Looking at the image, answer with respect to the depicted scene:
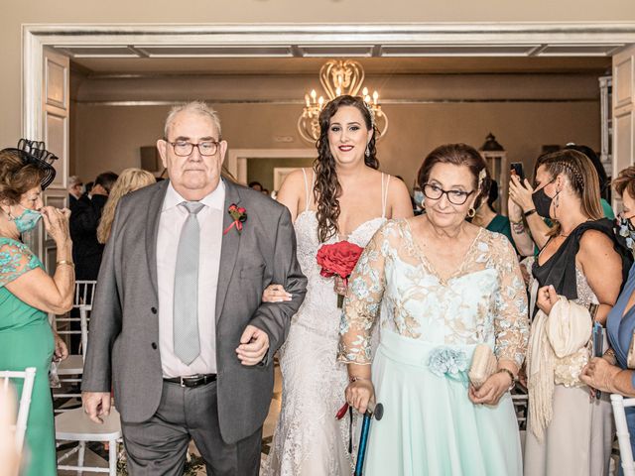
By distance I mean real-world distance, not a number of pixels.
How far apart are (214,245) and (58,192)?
12.0 feet

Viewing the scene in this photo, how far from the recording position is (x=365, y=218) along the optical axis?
342cm

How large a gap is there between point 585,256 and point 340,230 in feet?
3.66

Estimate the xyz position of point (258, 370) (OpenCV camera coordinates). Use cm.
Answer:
(-21, 48, 258)

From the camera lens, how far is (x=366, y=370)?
2600 mm

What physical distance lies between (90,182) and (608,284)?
31.1ft

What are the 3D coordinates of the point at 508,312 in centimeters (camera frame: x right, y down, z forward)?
(67, 26, 251)

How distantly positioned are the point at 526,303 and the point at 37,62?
432cm

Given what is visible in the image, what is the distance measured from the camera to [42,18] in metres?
5.30

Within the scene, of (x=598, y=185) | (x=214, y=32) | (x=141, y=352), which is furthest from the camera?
(x=214, y=32)

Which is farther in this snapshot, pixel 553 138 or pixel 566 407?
pixel 553 138

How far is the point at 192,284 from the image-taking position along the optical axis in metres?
2.46

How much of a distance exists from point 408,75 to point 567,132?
2732mm

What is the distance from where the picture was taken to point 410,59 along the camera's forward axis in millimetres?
10188

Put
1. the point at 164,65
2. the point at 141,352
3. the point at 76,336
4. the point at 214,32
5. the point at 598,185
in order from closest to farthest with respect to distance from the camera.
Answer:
1. the point at 141,352
2. the point at 598,185
3. the point at 214,32
4. the point at 76,336
5. the point at 164,65

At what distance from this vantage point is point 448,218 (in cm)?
243

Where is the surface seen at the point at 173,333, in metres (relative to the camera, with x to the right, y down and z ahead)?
(-0.50, 0.33, 2.47)

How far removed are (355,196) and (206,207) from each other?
1.06 m

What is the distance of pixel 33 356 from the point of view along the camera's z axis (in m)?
2.99

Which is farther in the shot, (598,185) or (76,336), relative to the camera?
(76,336)

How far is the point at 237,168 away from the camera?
38.9 feet

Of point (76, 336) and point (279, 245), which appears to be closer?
point (279, 245)

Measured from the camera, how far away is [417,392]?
2424 mm
